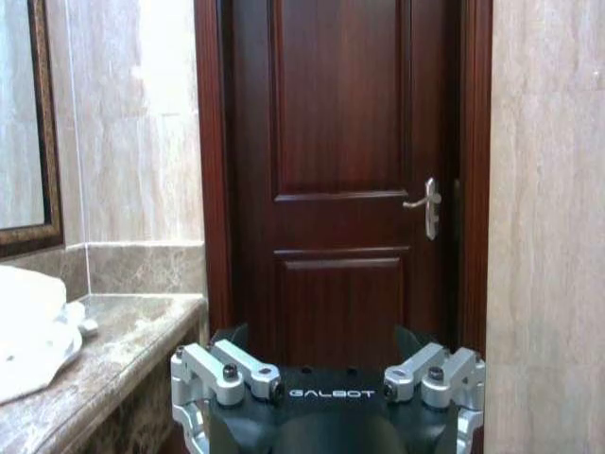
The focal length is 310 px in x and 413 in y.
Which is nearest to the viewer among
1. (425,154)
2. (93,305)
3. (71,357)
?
(71,357)

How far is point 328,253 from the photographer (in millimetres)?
973

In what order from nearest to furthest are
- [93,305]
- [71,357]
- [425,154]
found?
[71,357], [93,305], [425,154]

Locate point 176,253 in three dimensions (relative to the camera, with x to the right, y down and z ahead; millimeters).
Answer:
(-383, 51, 883)

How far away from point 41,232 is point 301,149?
2.286 feet

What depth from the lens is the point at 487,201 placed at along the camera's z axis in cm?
82.7

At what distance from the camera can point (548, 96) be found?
820mm

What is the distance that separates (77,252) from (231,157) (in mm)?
477

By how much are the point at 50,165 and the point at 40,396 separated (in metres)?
0.495

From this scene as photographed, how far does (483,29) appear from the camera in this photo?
31.56 inches

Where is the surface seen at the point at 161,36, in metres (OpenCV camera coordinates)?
(-0.425, -0.417, 0.876)

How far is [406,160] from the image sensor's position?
0.940 m

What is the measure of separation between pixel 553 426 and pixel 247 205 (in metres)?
1.024

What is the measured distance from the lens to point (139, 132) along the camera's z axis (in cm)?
88.8

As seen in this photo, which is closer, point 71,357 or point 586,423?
point 71,357

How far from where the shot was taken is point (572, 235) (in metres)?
0.842

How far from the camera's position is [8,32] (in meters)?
0.883

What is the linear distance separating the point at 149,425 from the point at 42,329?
0.248m

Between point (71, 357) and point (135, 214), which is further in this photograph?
point (135, 214)

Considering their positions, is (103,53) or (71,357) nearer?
(71,357)

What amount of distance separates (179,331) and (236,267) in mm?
254

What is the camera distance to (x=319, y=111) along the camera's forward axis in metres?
0.943

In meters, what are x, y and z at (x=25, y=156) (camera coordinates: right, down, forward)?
(-0.839, -0.162, 0.900)
